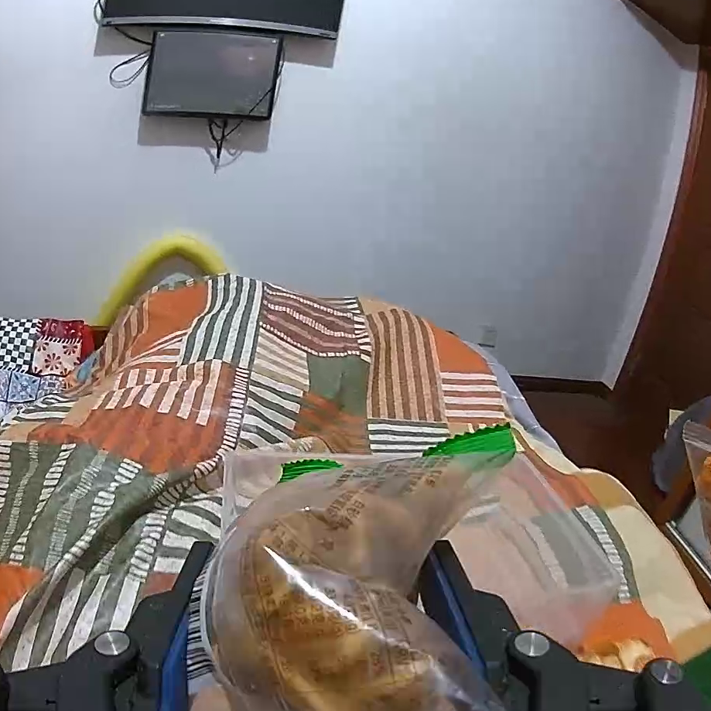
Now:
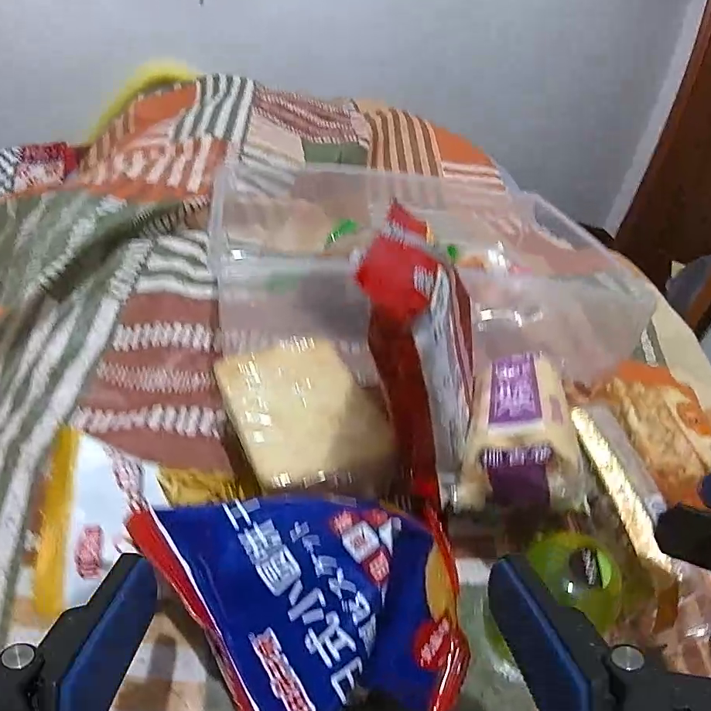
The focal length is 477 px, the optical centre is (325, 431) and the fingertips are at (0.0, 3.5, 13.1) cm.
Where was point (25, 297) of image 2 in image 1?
[54, 571]
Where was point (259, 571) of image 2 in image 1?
out of view
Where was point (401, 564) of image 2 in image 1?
out of view
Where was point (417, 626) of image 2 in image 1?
out of view
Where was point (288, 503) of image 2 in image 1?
out of view
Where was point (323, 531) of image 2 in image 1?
out of view
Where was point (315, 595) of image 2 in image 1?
out of view
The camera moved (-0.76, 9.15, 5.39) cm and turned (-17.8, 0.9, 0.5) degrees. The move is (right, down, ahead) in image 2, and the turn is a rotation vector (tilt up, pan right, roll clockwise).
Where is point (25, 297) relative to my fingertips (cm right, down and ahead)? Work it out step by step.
In image 1: (54, 571)
Lens distortion: too large to triangulate
Depth by eye ≈ 24.5 cm
Right of the camera ≈ -18.6 cm
Down from the camera ≈ -8.3 cm
From the fingertips = (right, down, depth) − fingertips = (-18.6, -8.3, 24.5) − (0.0, 3.5, 13.1) = (-18.6, -11.8, 11.4) cm
Would the fingertips close on that exact spot? no
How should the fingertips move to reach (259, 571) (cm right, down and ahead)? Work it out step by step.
In image 1: out of view, so can't triangulate
Depth by eye ≈ 12.0 cm
Right of the camera ≈ -1.7 cm
Down from the camera ≈ 3.7 cm
From the fingertips = (right, down, depth) − fingertips = (-1.7, 3.7, 12.0) − (0.0, 3.5, 13.1) = (-1.7, 0.2, -1.1) cm
Would the fingertips close on that exact spot? yes
